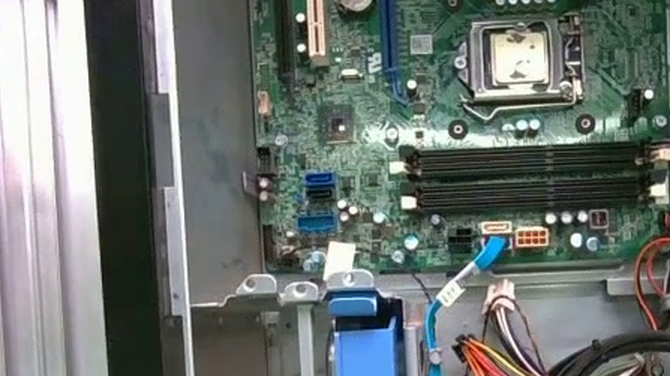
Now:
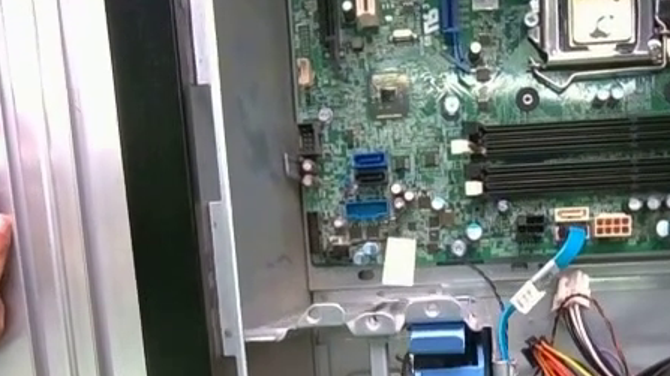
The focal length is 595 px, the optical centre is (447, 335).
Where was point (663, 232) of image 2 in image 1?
[576, 244]
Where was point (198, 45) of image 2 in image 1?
[160, 63]
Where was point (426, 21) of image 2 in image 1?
[370, 63]
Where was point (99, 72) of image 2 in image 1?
[81, 102]
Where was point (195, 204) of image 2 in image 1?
[152, 189]
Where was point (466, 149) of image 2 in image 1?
[403, 169]
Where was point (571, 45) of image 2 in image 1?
[494, 84]
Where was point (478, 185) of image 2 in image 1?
[412, 200]
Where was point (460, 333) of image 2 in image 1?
[373, 299]
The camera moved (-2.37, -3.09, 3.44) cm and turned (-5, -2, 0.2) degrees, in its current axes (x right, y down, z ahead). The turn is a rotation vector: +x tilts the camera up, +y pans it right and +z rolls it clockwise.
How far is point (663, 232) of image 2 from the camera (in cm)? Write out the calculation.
In image 1: (576, 244)
Lens distortion: small
Without the rotation = (576, 244) rotated by (5, 2, -0.2) degrees = (600, 189)
Parallax in x = 600 - 663 = -63 px
Pixels from centre = 600 - 447 = 153 px
Depth = (focal length × move right - pixels from centre × move ahead) / parallax = (595 × (-2.37) - 153 × 3.44) / (-63) = (-1410.15 - 526.32) / (-63) = -1936.47 / (-63) = 30.7 cm
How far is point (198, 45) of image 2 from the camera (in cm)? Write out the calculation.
In image 1: (160, 63)
Lens distortion: small
Without the rotation = (160, 63) rotated by (5, 2, -0.2) degrees = (172, 4)
Parallax in y = 4 - 45 = -41 px
Pixels from centre = 4 - 335 = -331 px
Depth = (focal length × move down - pixels from centre × move ahead) / parallax = (595 × (-3.09) - (-331) × 3.44) / (-41) = (-1838.55 - (-1138.64)) / (-41) = -699.91 / (-41) = 17.1 cm
